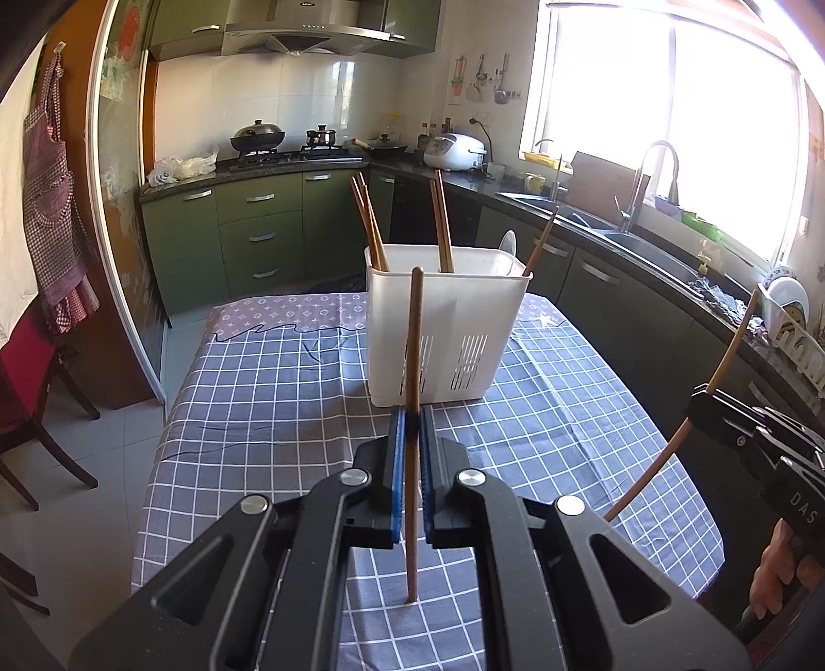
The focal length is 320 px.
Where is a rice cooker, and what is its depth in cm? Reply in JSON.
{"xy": [448, 152], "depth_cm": 140.3}
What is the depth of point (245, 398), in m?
0.32
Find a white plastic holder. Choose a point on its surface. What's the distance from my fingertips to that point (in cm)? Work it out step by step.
Where the fingertips would meet: at (409, 421), depth: about 13.1 cm
White plastic holder: at (471, 306), depth: about 26.5 cm
Ahead = object depth - fingertip depth = 26.5 - 13.1 = 13.4 cm
Right of the fingertips: about 5.2 cm
Down from the fingertips: about -6.2 cm
Total distance = sqrt(ahead^2 + right^2 + down^2) = sqrt(13.4^2 + 5.2^2 + (-6.2)^2) = 15.7 cm
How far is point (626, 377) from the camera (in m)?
0.75
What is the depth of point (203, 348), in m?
0.37
